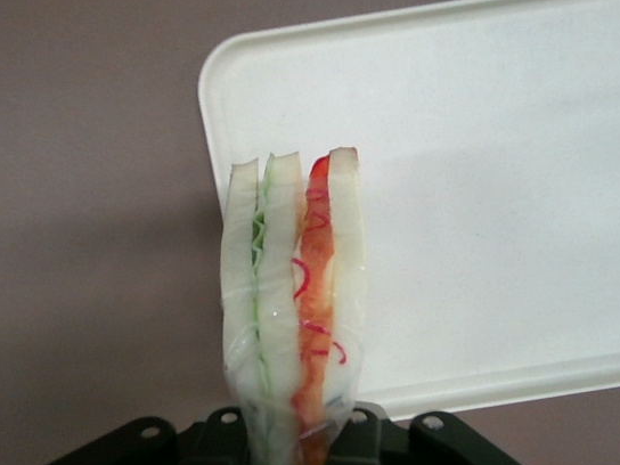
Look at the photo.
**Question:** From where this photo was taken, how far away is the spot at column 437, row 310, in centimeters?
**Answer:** Approx. 30.4 centimeters

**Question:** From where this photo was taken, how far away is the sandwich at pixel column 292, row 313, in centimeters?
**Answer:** Approx. 10.8 centimeters

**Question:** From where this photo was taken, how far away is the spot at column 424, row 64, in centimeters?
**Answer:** Approx. 27.7 centimeters

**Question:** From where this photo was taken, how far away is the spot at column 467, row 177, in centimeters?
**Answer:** Approx. 28.8 centimeters

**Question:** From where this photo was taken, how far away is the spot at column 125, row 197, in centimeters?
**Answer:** Approx. 29.7 centimeters

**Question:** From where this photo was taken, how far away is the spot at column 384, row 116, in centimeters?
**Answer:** Approx. 28.3 centimeters

